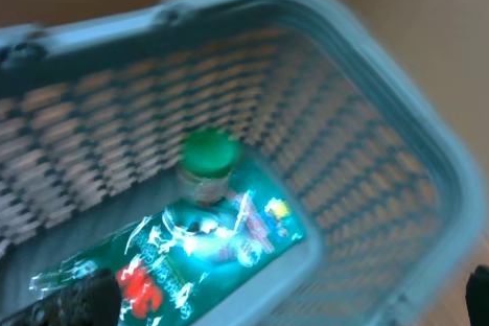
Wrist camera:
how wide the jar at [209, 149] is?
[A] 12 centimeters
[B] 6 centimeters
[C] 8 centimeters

[B] 6 centimeters

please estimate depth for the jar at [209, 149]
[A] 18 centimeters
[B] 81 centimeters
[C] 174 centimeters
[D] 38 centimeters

[D] 38 centimeters

